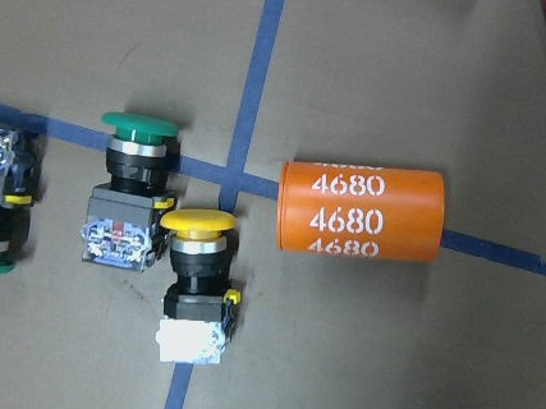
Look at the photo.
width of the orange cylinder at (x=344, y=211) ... 4 cm.
